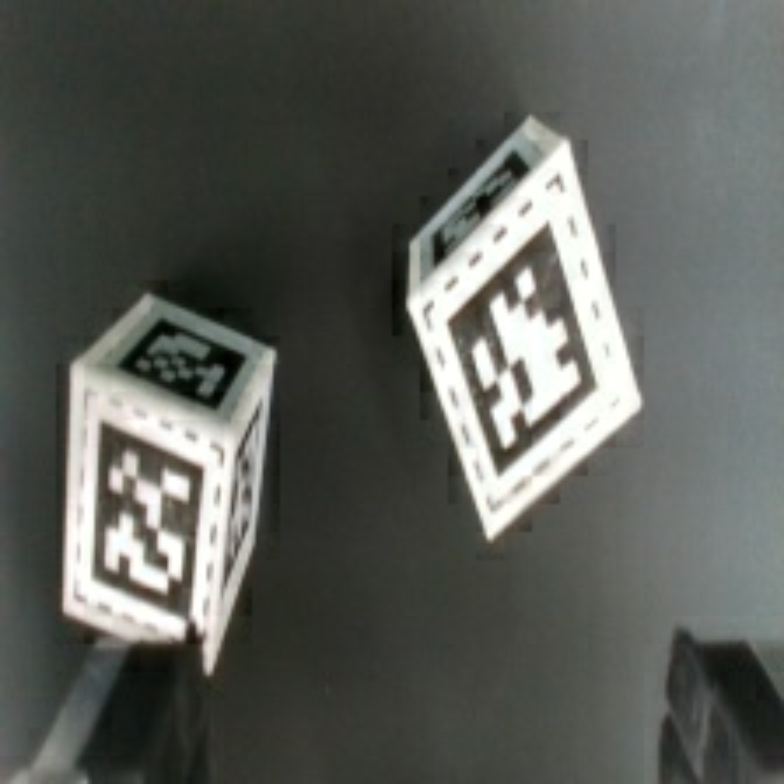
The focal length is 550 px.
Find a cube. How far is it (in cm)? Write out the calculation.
Pixel: (509, 302)
Edges: (425, 352), (610, 301)
Apparent span = √((610 - 425)² + (352 - 301)²) = 192 px
Actual span ≈ 3.3 cm
Depth = focal length · actual span / apparent span = 550 · 3.3 / 192 = 9.5 cm
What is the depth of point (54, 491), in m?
0.141
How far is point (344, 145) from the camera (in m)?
0.123
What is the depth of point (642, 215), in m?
0.124
